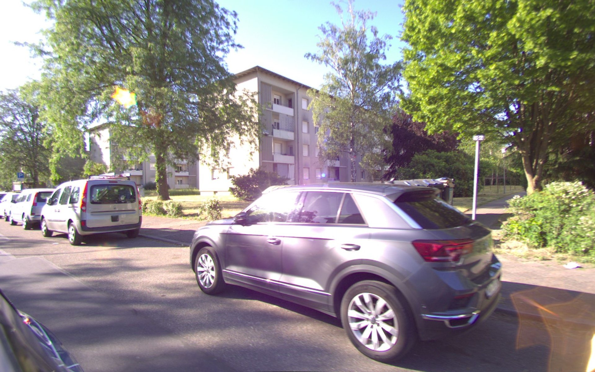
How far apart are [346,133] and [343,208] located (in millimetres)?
24274

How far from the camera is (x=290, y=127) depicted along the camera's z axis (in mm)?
36193

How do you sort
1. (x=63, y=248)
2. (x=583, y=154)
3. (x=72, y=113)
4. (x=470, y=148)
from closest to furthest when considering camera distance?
(x=63, y=248)
(x=583, y=154)
(x=72, y=113)
(x=470, y=148)

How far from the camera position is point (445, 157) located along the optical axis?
25.7 metres

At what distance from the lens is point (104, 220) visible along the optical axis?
8527 mm

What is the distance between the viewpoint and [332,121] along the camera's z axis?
26.4m

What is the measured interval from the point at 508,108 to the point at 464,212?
8.20m

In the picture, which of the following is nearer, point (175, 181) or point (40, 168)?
point (40, 168)

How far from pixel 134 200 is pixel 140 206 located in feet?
1.02

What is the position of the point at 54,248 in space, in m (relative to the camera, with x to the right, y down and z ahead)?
(-5.97, 1.54, 7.73)

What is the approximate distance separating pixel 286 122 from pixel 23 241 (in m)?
29.1

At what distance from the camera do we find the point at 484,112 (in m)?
9.21

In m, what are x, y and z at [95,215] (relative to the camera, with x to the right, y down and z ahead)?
(-5.38, 0.81, 8.44)

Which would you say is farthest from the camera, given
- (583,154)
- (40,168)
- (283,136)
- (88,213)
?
(40,168)

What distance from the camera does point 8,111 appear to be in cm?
4512

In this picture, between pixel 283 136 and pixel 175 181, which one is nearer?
pixel 283 136

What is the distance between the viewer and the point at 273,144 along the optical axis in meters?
35.6

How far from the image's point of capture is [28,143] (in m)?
46.1

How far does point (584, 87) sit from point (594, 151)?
6.70 m

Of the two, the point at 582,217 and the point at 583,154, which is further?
the point at 583,154

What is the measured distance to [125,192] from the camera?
30.3 feet

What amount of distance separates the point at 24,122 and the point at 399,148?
176ft

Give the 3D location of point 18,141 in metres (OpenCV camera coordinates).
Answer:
(-39.88, -6.09, 44.92)
